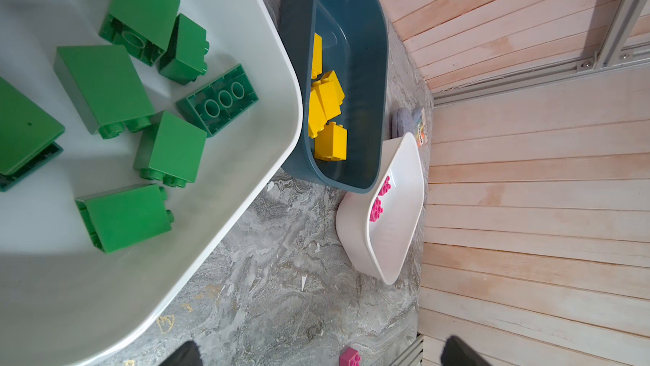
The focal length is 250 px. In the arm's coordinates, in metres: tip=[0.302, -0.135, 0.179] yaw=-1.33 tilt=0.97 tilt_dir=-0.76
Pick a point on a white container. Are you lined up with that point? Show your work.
White container: at (363, 244)
Where the gripper would land if lowered vertically: (156, 278)
Error right in the image ~ 0.238 m
Error up in the image ~ 0.004 m
Image right, in the arm's axes = (cos(yaw), sin(yaw)) = (cos(-1.33), sin(-1.33)) = (0.238, -0.971)
Image up, in the arm's axes = (-sin(yaw), cos(yaw)) = (0.971, 0.238)
Move = error right * image right + error up * image up = 0.238 * (0.238, -0.971) + 0.004 * (0.971, 0.238) = (0.061, -0.230) m
New position = tip + move = (0.302, -0.135) + (0.061, -0.230) = (0.363, -0.365) m
Distance to move = sqrt(0.061**2 + (-0.230)**2) = 0.238 m
Lined up (within 0.02 m)? 0.238 >= 0.02, so no
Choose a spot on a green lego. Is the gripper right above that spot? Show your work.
Green lego: at (96, 72)
Where the gripper would land if lowered vertically: (156, 278)
Error right in the image ~ -0.042 m
Error up in the image ~ 0.124 m
Image right, in the arm's axes = (cos(yaw), sin(yaw)) = (cos(-1.33), sin(-1.33)) = (0.238, -0.971)
Image up, in the arm's axes = (-sin(yaw), cos(yaw)) = (0.971, 0.238)
Move = error right * image right + error up * image up = -0.042 * (0.238, -0.971) + 0.124 * (0.971, 0.238) = (0.110, 0.070) m
New position = tip + move = (0.302, -0.135) + (0.110, 0.070) = (0.412, -0.065) m
Distance to move = sqrt(0.110**2 + 0.070**2) = 0.130 m
Lined up (within 0.02 m)? 0.130 >= 0.02, so no
